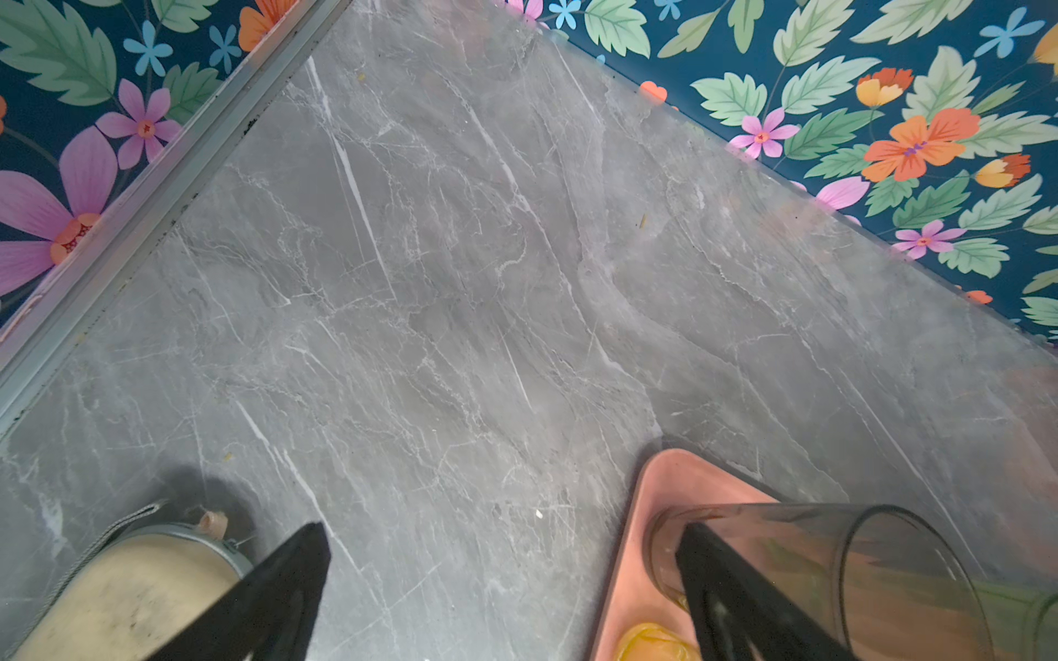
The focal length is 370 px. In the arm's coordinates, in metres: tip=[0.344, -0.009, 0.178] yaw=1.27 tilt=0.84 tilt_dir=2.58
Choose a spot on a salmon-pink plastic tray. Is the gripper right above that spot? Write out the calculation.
Salmon-pink plastic tray: at (681, 480)
Where the gripper would land: (444, 498)
Gap right in the image ~ 0.180 m
Gap up in the image ~ 0.008 m
Image right, in the arm's axes = (cos(yaw), sin(yaw)) = (cos(1.27), sin(1.27)) = (0.296, 0.955)
Image up, in the arm's axes = (-sin(yaw), cos(yaw)) = (-0.955, 0.296)
Move = gap right * image right + gap up * image up = 0.180 * (0.296, 0.955) + 0.008 * (-0.955, 0.296) = (0.046, 0.174) m
Target = tip + move = (0.344, -0.009) + (0.046, 0.174) = (0.390, 0.165) m
Distance to move = sqrt(0.046**2 + 0.174**2) = 0.180 m
Lined up (within 0.02 m)? 0.180 >= 0.02, so no
